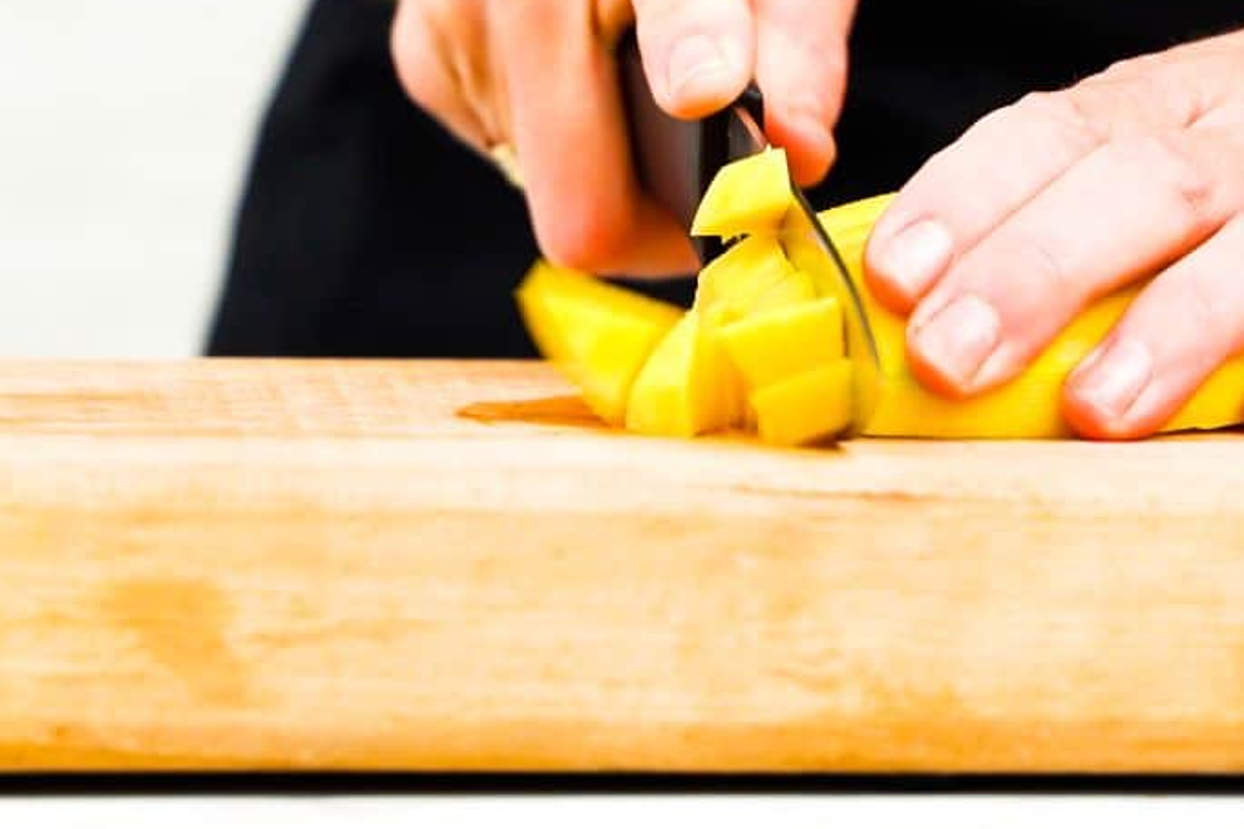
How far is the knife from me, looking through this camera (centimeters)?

About 76.2 cm from the camera.

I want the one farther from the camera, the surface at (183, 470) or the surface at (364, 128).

It would be the surface at (364, 128).

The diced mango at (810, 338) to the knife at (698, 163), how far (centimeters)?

About 8.4 cm apart.

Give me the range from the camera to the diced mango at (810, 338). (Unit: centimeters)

Estimated at 68.7 cm.

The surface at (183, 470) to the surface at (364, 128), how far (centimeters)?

That's roughly 37.1 cm.

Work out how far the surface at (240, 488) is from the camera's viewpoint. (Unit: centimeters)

Depth: 64.5 cm.

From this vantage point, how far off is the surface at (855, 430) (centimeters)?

It's roughly 70.3 cm from the lens.

